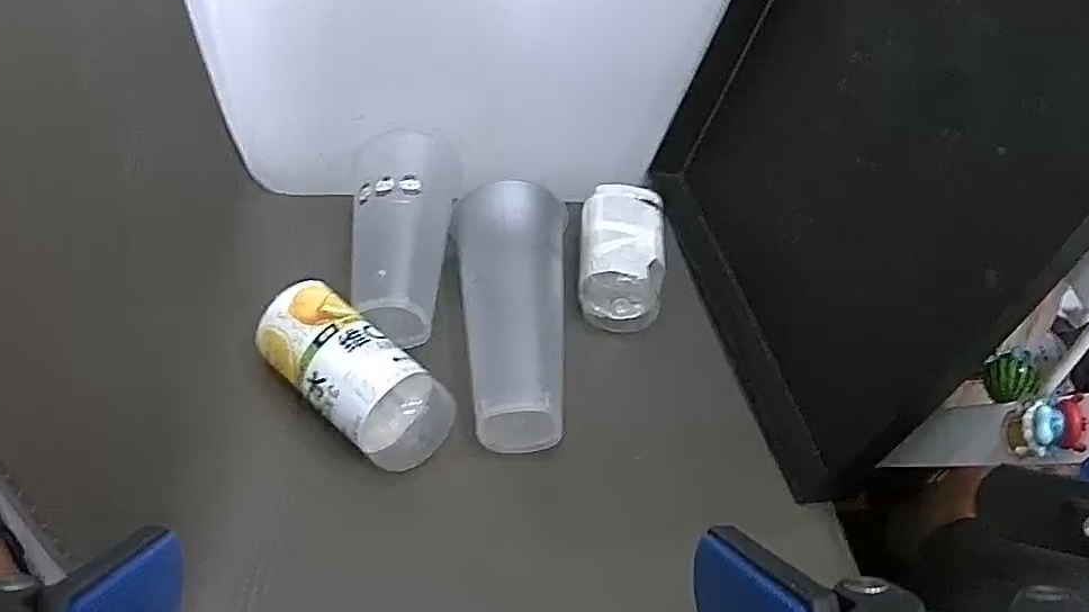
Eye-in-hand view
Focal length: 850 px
Choose which is wider in reality, the cup or the black tray at (x=953, y=61).
Options: the black tray | the cup
-> the black tray
Which horizontal direction in the frame leads the cup to the black tray at (x=953, y=61)?
Options: left | right
-> right
Picture-wise, does getting the cup to the black tray at (x=953, y=61) require moving it down or up?
Options: up | down
-> up
